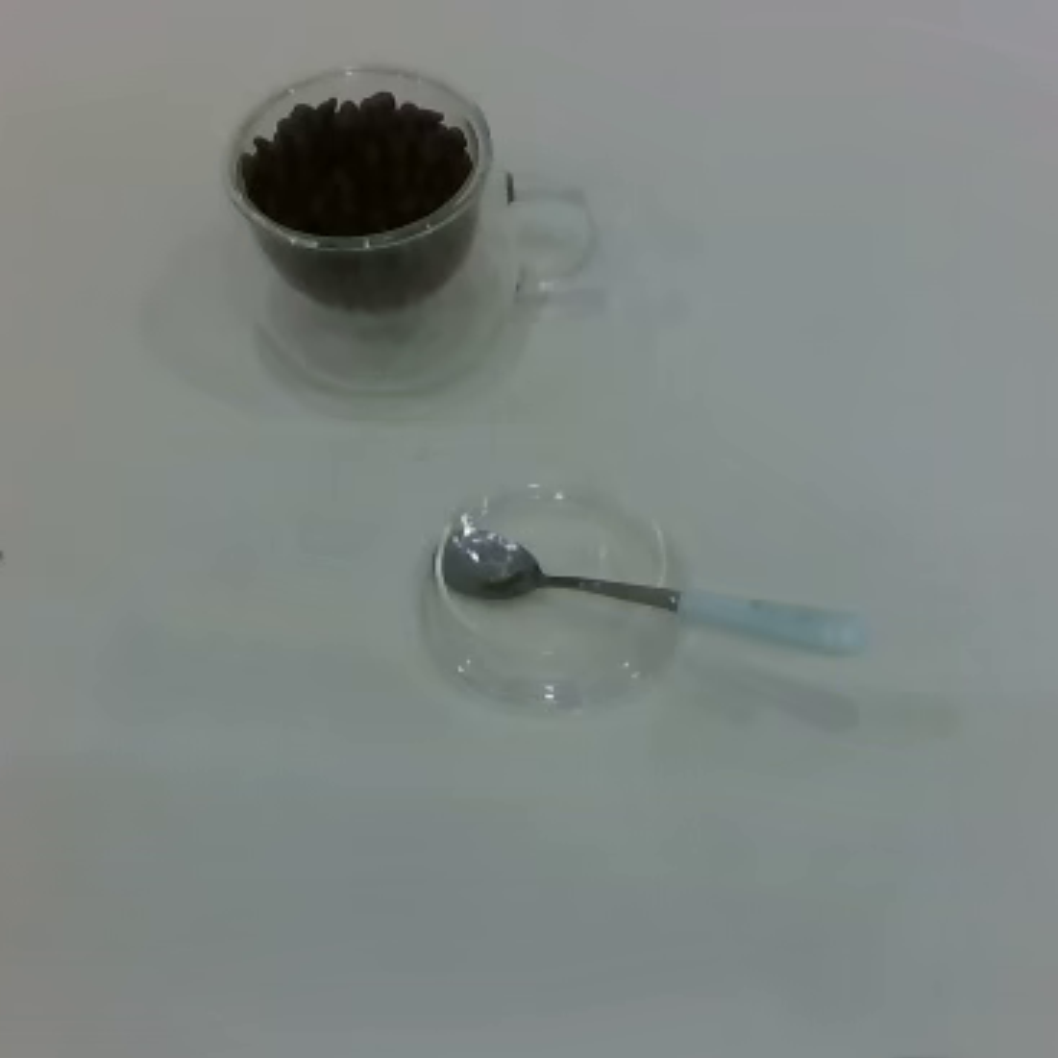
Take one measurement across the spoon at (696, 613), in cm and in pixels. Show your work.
Real size ≈ 13.7 cm
Endpoints: (441, 555), (857, 651)
Size in pixels = √((857 − 441)² + (651 − 555)²) = 427 px
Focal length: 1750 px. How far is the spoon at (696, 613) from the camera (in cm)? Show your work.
Depth = focal length × real size ÷ size in pixels = 1750 × 13.7 ÷ 427 = 56.1 cm
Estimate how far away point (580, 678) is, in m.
0.55
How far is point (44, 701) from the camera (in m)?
0.56
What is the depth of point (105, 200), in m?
0.67
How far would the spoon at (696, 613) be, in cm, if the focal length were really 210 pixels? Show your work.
Depth = focal length × real size ÷ size in pixels = 210 × 13.7 ÷ 427 = 6.7 cm
